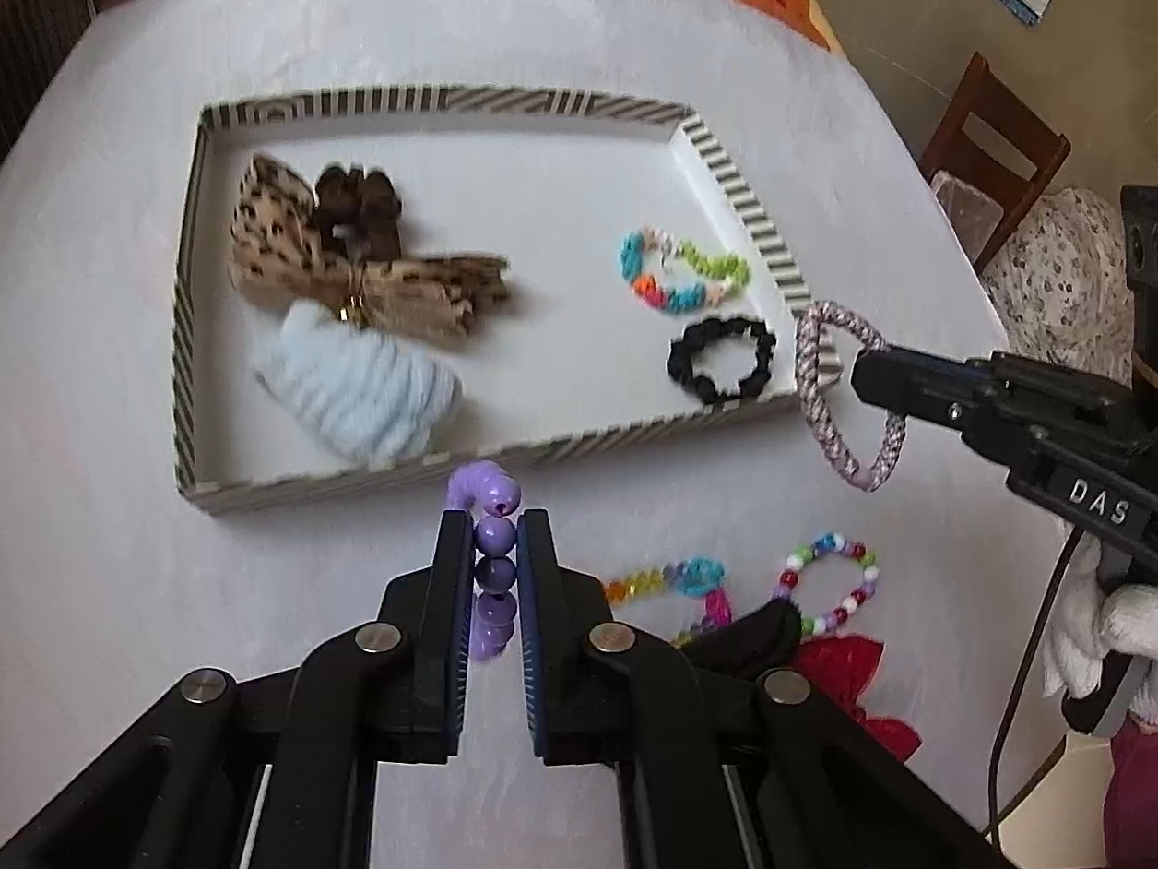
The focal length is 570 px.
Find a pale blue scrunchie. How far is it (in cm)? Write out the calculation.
Location: (371, 393)
Edge pixels: (318, 434), (384, 333)
Apparent span = √((384 − 318)² + (434 − 333)²) = 121 px
Physical span ≈ 4.7 cm
Distance from the camera = focal length × physical span ÷ apparent span = 570 × 4.7 ÷ 121 = 22.1 cm
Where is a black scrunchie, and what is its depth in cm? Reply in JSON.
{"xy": [709, 331], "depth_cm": 29.5}
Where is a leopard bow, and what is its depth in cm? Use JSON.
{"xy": [278, 255], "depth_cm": 23.8}
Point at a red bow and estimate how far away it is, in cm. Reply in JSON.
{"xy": [837, 664], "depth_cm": 21.9}
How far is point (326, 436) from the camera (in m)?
0.212
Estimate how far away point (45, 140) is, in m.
0.271
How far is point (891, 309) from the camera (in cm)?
37.1
